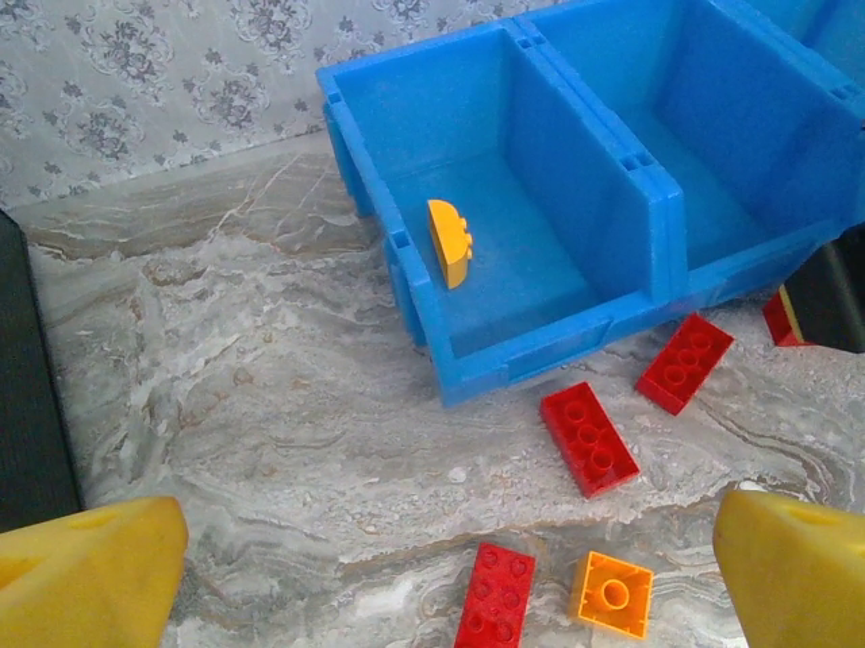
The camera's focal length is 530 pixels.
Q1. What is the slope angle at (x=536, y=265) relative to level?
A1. Approx. 0 deg.

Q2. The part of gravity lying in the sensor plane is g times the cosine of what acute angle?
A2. Approx. 59 deg.

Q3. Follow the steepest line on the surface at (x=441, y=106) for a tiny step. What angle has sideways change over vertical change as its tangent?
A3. Approx. 1 deg.

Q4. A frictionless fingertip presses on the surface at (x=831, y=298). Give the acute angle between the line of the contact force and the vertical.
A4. Approx. 83 deg.

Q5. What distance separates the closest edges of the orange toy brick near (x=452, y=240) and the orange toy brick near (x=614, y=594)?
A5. Approx. 20 centimeters.

